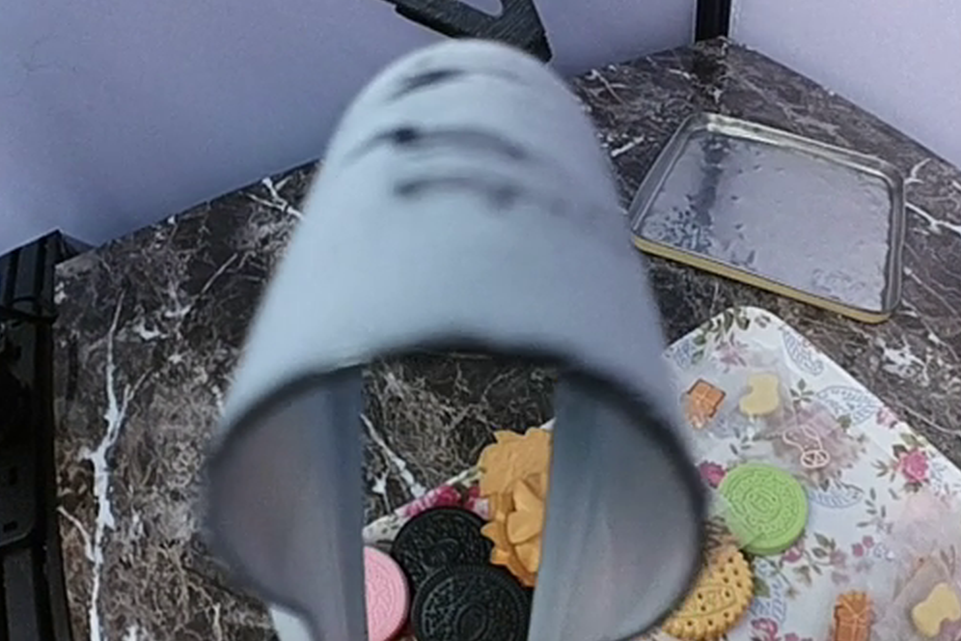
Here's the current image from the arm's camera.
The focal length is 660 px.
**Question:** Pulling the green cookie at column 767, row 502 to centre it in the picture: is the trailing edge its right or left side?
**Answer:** right

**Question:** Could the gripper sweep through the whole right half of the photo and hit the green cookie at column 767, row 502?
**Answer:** yes

